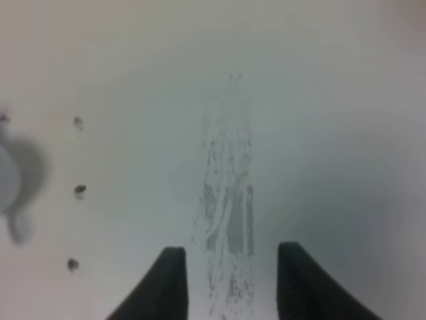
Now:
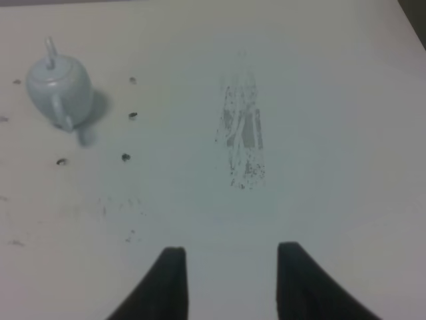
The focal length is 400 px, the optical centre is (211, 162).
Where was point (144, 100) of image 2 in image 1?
[95, 161]
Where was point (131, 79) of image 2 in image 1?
[76, 120]
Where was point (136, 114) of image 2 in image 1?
[84, 188]
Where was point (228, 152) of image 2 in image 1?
[208, 261]
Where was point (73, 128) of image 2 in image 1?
[1, 211]
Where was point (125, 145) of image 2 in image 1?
[71, 246]
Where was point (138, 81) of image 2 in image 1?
[85, 126]
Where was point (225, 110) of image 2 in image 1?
[206, 185]
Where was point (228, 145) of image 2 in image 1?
[208, 247]
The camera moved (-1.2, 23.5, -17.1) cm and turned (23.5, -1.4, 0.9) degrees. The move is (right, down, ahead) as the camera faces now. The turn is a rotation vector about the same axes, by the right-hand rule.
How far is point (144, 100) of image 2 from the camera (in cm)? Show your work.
Match in image 1: (95, 161)
Lens distortion: small
With the camera's turn undone = (95, 161) rotated by (-23.5, 1.4, -0.9) degrees = (97, 336)
Disparity in y = 336 - 100 = 236 px
Pixels from centre = 336 - 162 = 174 px
Depth = (focal length * move down - pixels from centre * move ahead) / disparity = (400 * 23.5 - 174 * (-17.1)) / 236 = (9400 - (-2975.4)) / 236 = 12375.4 / 236 = 52.4 cm
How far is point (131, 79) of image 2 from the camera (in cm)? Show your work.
Match in image 1: (76, 120)
Lens distortion: small
With the camera's turn undone = (76, 120) rotated by (-23.5, 1.4, -0.9) degrees = (82, 290)
Disparity in y = 290 - 79 = 211 px
Pixels from centre = 290 - 162 = 128 px
Depth = (focal length * move down - pixels from centre * move ahead) / disparity = (400 * 23.5 - 128 * (-17.1)) / 211 = (9400 - (-2188.8)) / 211 = 11588.8 / 211 = 54.9 cm
